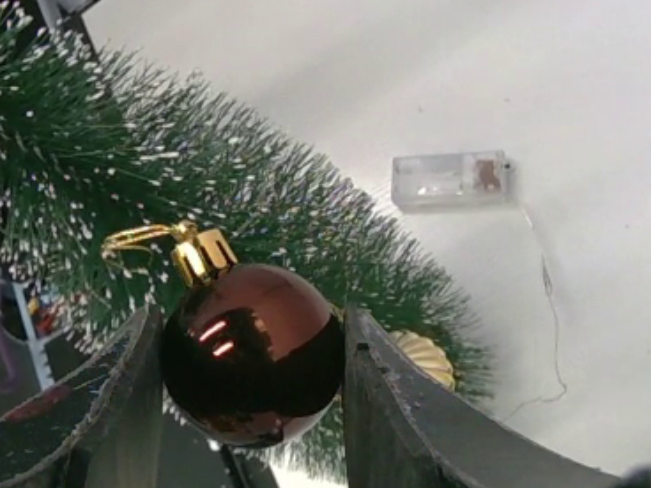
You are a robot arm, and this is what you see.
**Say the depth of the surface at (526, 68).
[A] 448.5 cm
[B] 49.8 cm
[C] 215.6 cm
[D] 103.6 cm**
[B] 49.8 cm

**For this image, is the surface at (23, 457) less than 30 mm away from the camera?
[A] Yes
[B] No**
[B] No

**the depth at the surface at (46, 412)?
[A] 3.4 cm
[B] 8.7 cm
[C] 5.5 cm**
[B] 8.7 cm

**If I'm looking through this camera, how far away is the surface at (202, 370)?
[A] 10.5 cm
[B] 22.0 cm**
[A] 10.5 cm

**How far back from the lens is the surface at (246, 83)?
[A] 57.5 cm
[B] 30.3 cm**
[A] 57.5 cm

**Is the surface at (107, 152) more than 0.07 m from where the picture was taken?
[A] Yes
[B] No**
[A] Yes

